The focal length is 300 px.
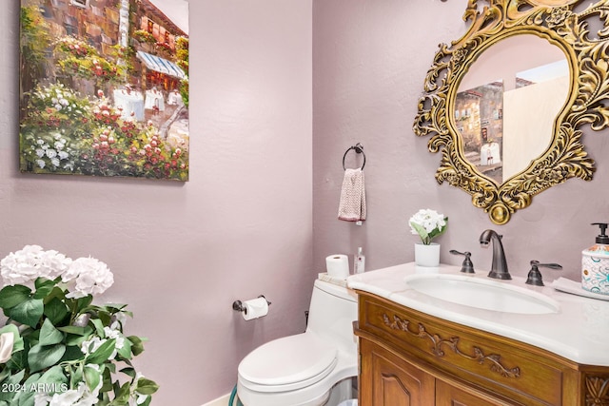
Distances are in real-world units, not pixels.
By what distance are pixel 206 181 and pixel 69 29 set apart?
0.89 meters

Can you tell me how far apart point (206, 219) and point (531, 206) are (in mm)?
1573

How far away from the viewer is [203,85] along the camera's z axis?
171cm

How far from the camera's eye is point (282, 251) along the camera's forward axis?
2.07 m

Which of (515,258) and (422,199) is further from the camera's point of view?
(422,199)

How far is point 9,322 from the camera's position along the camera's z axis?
1068 mm

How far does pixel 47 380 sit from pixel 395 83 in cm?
192

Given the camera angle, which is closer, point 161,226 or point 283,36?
point 161,226

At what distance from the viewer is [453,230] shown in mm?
1441

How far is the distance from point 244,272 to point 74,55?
4.51 feet

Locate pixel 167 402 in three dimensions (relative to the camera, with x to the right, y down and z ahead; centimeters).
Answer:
(-73, 107, 162)

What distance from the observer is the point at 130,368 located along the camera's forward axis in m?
1.15

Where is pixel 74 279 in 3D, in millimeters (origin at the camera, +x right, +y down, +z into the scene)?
(-792, 262, 1038)

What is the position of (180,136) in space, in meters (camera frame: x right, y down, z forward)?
(-0.66, -0.36, 1.61)

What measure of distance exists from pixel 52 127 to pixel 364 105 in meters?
1.56

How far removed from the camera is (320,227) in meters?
2.16

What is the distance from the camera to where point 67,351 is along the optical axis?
996 millimetres

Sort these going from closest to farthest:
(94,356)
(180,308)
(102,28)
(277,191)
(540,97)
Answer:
(94,356), (540,97), (102,28), (180,308), (277,191)

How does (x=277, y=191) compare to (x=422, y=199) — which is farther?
(x=277, y=191)

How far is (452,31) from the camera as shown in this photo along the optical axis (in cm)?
144

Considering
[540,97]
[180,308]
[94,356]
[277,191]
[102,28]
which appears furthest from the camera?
[277,191]

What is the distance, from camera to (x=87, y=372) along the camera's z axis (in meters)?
0.93

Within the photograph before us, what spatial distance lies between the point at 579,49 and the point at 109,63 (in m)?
1.92
